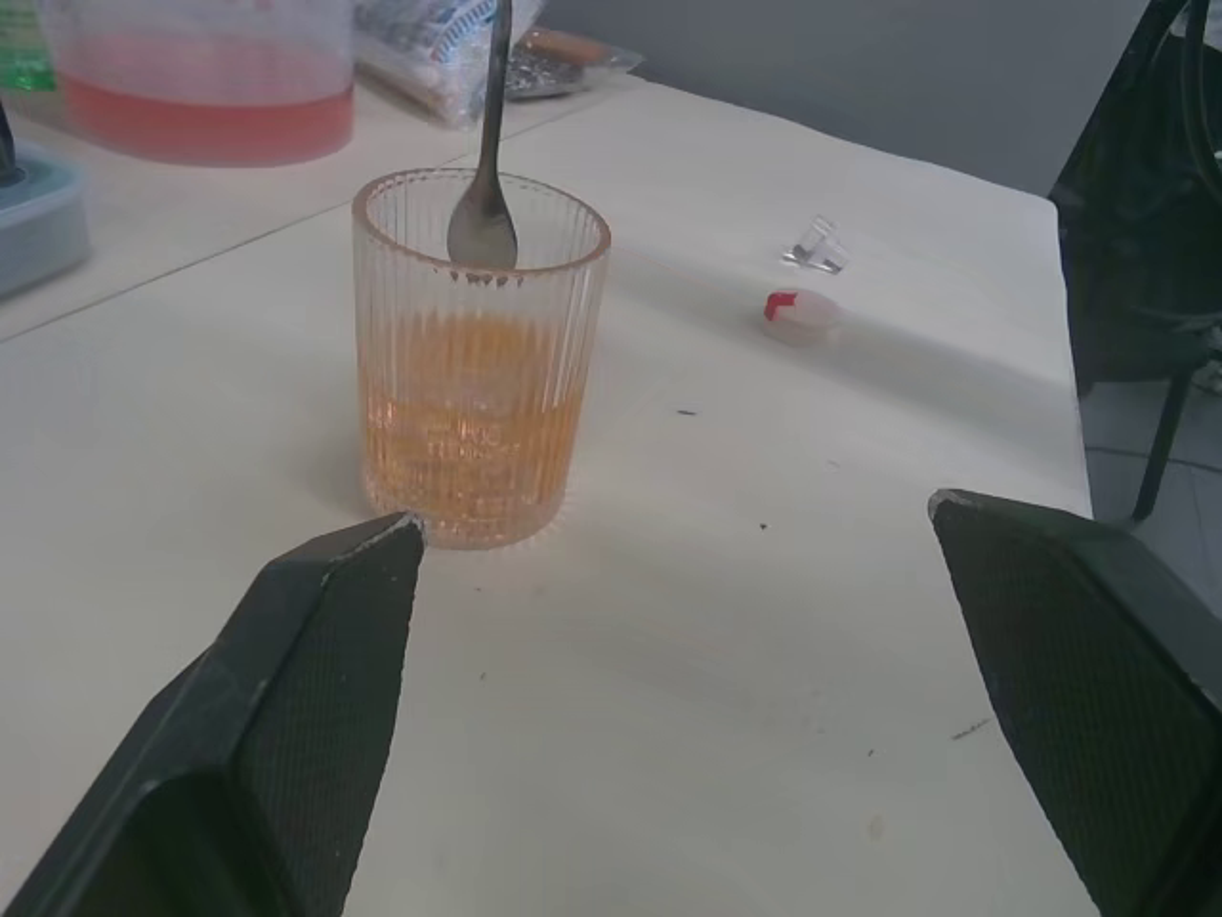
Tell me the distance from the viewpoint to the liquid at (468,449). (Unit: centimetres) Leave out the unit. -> 21.1
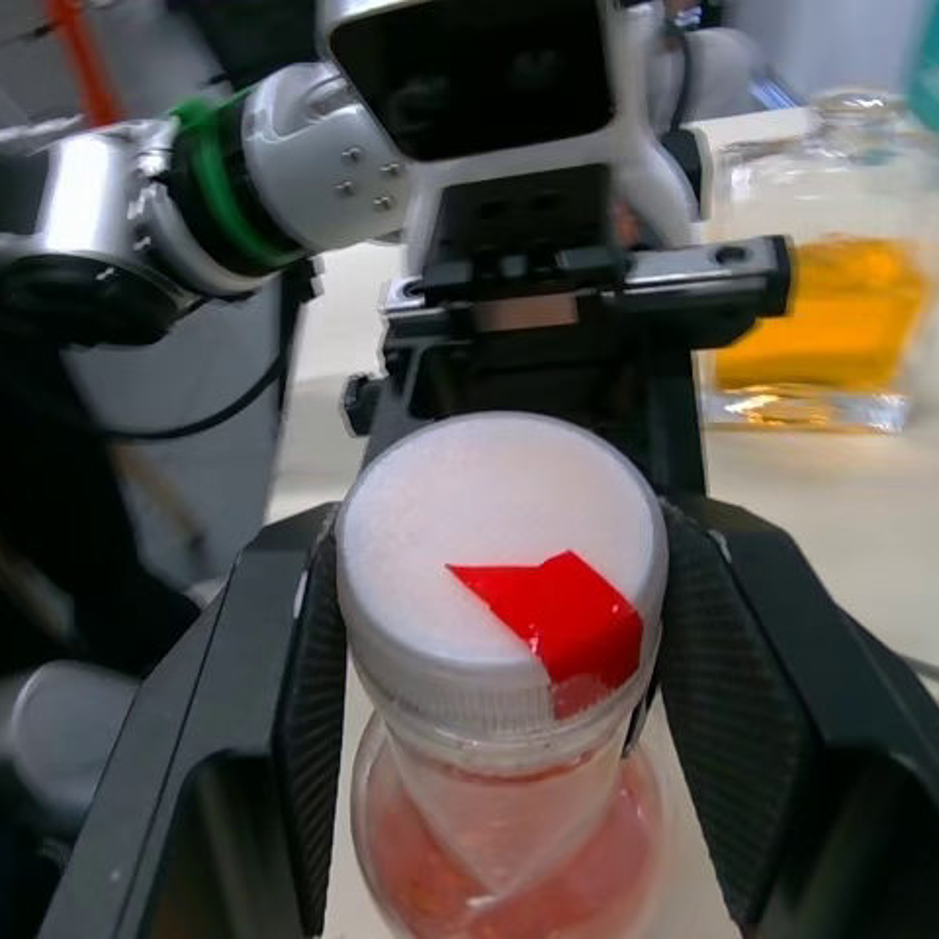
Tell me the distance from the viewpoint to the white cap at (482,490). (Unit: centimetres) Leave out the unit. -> 8.8
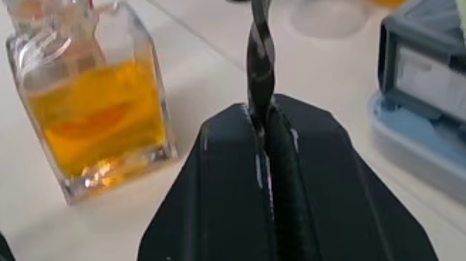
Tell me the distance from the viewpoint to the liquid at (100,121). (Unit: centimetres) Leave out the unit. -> 36.9
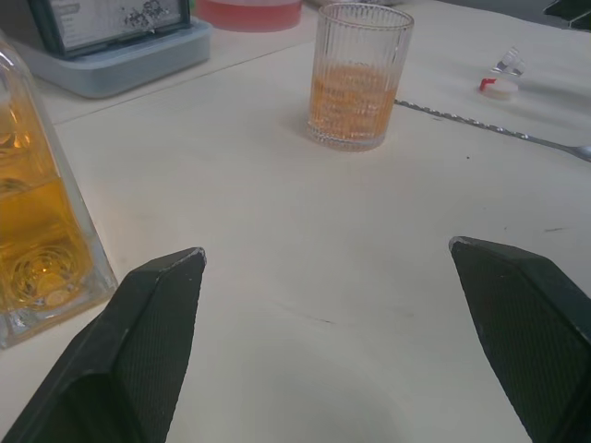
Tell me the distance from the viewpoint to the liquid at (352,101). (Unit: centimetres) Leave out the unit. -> 26.9
